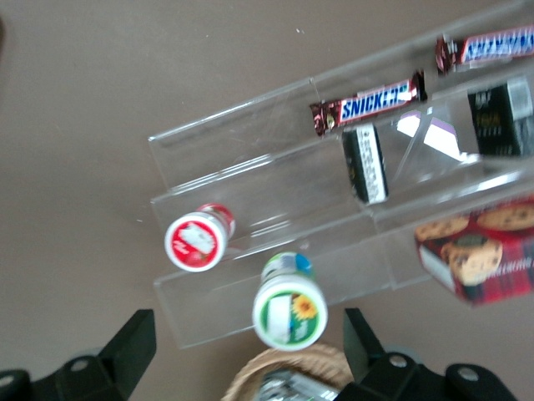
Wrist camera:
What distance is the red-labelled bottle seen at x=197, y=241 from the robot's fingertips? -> Approx. 15.5 centimetres.
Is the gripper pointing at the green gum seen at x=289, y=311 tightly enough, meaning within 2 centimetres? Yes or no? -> No.
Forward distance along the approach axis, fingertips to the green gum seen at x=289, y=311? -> Approx. 7.9 centimetres.
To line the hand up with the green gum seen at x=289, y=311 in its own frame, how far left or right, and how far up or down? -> 2.3 centimetres right, 3.9 centimetres down.
